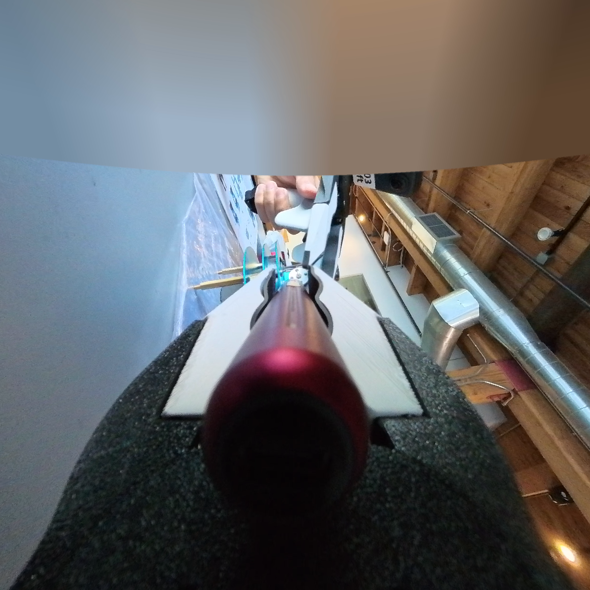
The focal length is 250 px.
Give me the depth of the point at (521, 308).
3.010 metres
Give me the depth of the point at (539, 202).
2.592 metres
Give me the depth of the point at (473, 319).
2.784 metres
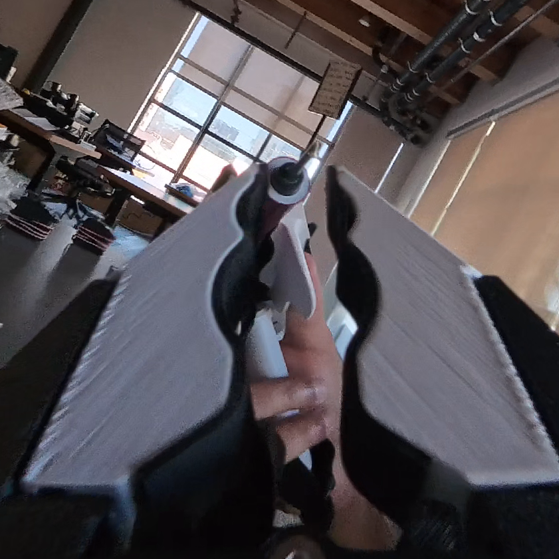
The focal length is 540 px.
Give me the depth of the point at (407, 15).
4.613 metres
Give me the depth of the point at (320, 353).
0.322 metres
Give me the depth of the point at (426, 247).
0.100 metres
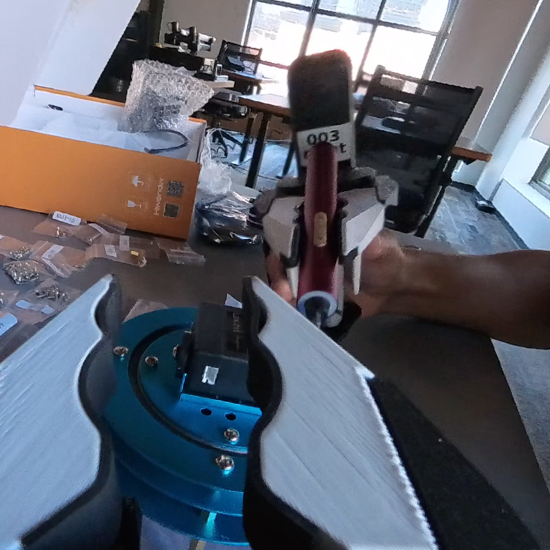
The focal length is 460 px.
Give me the depth of the point at (27, 396).
0.078 metres
Give me the depth of the black servo block at (219, 346).
0.173 metres
Give me the depth of the point at (286, 425).
0.082 metres
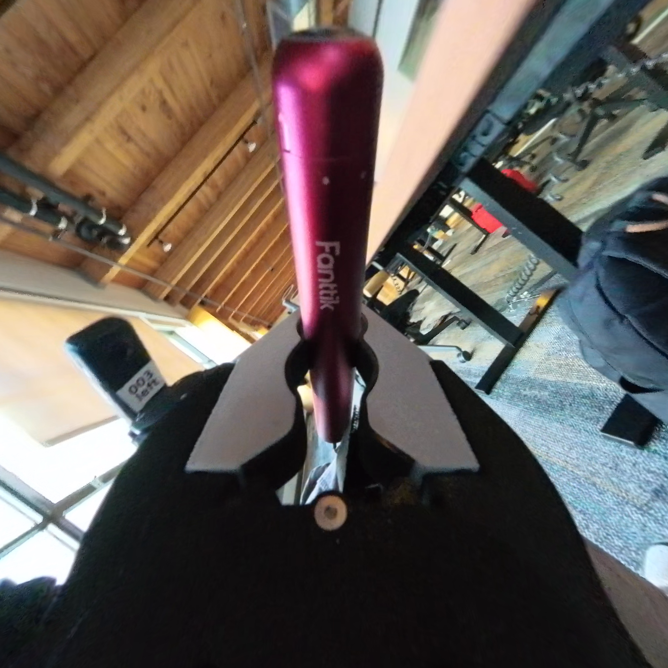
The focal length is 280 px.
Give me the depth of the screwdriver at (325, 216).
0.062 metres
Give me the depth of the point at (379, 361).
0.094 metres
Give me the depth of the point at (289, 469).
0.076 metres
